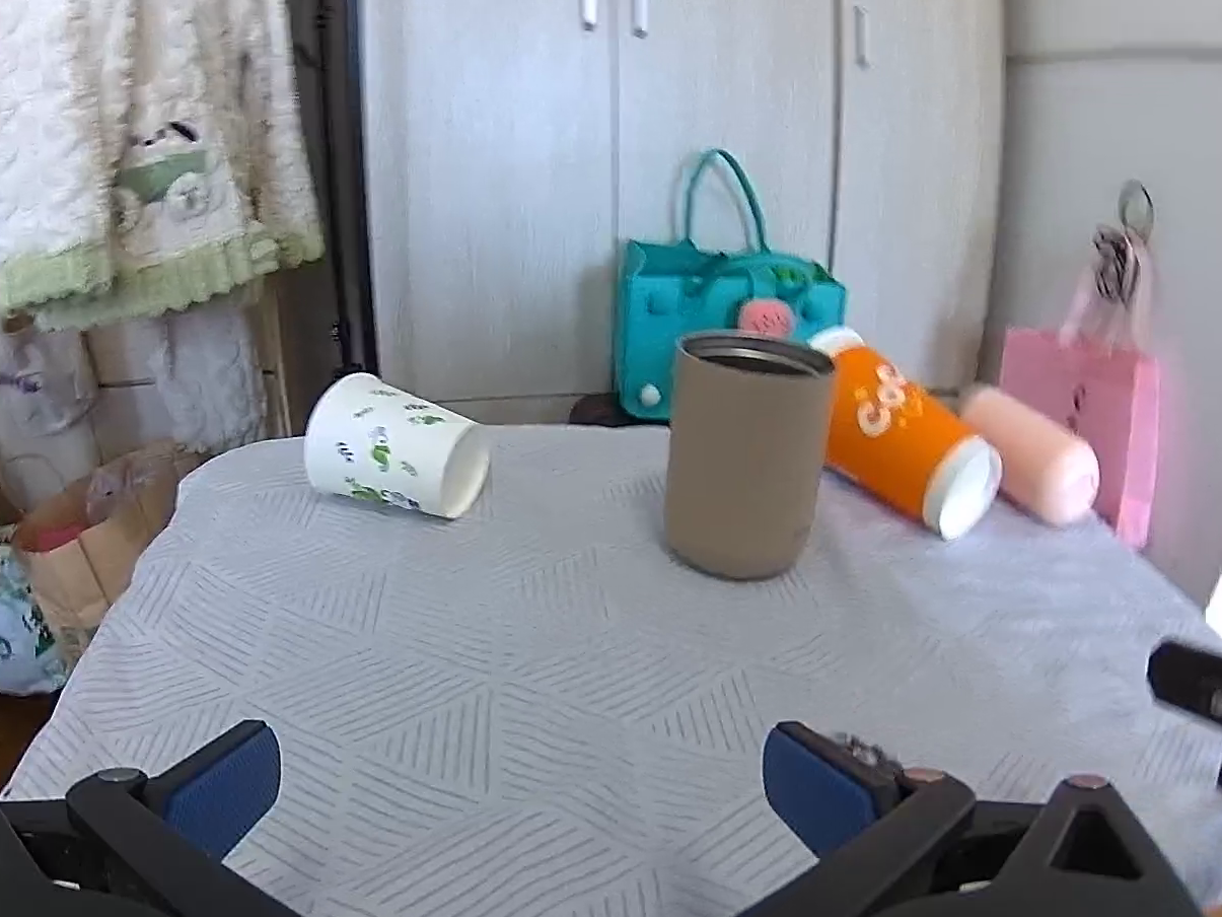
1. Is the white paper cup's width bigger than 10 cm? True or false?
False.
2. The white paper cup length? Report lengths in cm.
10.0 cm.
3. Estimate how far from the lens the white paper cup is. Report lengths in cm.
37.7 cm.
